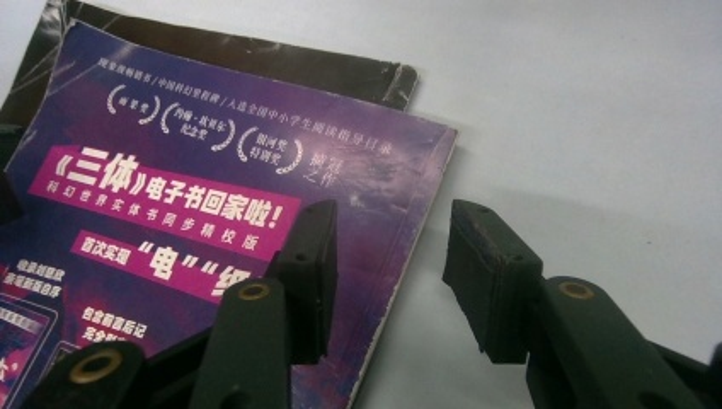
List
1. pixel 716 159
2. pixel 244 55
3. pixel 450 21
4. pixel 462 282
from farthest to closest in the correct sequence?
pixel 244 55 > pixel 450 21 > pixel 716 159 > pixel 462 282

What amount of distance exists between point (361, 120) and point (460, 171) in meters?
0.042

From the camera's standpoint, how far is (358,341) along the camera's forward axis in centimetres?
12.2

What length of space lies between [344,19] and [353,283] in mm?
112

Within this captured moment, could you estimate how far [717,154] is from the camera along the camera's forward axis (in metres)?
0.107

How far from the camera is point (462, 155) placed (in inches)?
5.09

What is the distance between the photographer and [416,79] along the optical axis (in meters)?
0.141

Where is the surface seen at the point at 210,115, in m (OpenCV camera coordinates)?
(-0.065, -0.039, 0.158)

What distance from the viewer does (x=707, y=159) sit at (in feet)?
0.354

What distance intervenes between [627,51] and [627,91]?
1.4 centimetres

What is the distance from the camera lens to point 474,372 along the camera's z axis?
0.112m

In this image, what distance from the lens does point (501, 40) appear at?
13.6 centimetres

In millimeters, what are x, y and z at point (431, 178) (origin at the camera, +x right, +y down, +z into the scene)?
(25, -9, 130)

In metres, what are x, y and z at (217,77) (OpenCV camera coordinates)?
(-0.064, -0.056, 0.163)

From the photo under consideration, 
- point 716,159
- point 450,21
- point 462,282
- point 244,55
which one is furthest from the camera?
point 244,55

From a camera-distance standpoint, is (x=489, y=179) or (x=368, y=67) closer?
(x=489, y=179)

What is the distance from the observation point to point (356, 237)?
13.0 cm

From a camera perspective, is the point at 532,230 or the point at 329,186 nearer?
the point at 532,230

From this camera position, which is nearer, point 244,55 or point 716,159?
point 716,159

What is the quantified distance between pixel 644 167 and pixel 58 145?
0.241m

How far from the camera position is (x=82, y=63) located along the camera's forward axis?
189 mm

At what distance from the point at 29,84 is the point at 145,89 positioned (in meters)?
0.083
